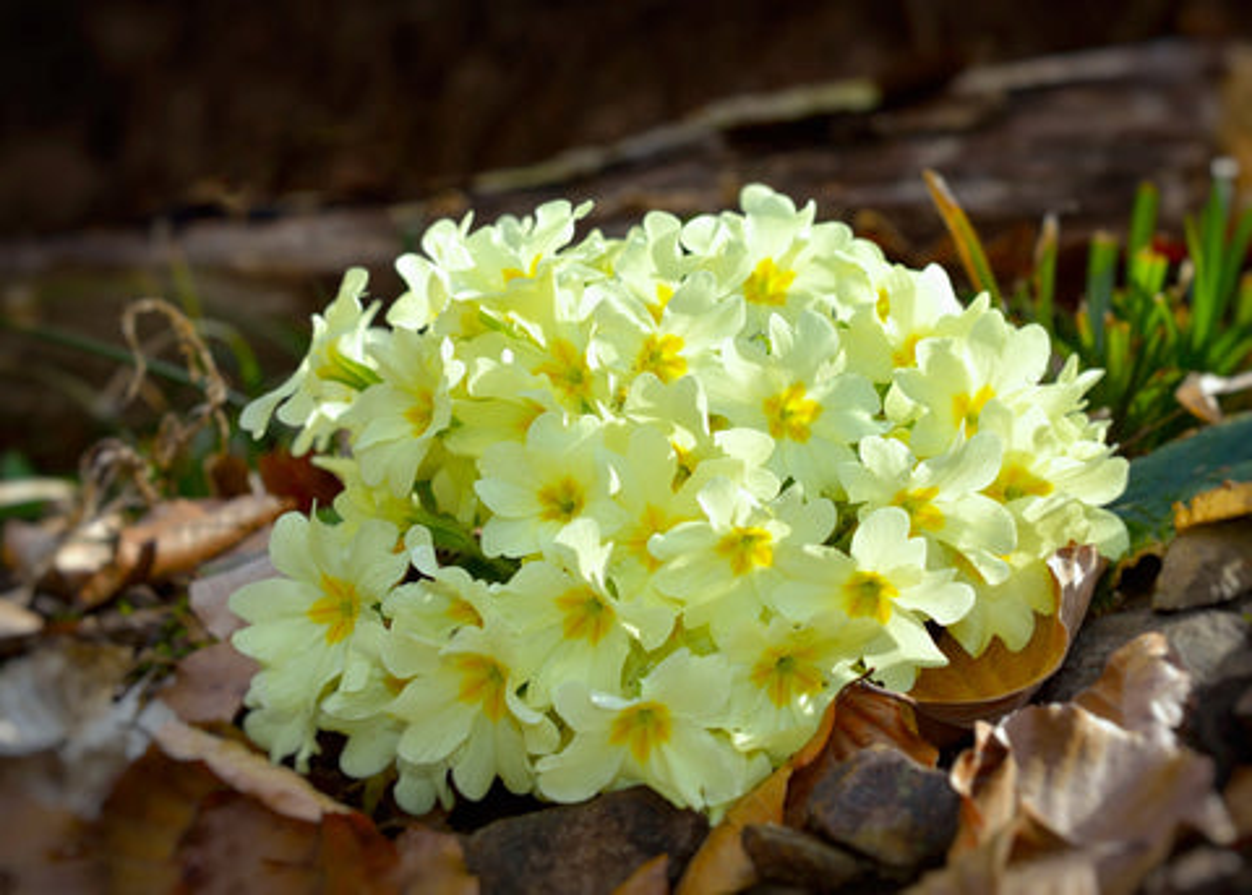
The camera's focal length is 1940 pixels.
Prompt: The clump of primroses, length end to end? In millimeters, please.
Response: 146 millimeters

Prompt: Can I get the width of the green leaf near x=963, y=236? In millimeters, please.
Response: 6 millimeters

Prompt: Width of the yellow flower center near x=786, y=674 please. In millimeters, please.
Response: 11 millimeters

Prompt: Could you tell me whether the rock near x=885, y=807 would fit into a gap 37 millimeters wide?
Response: yes

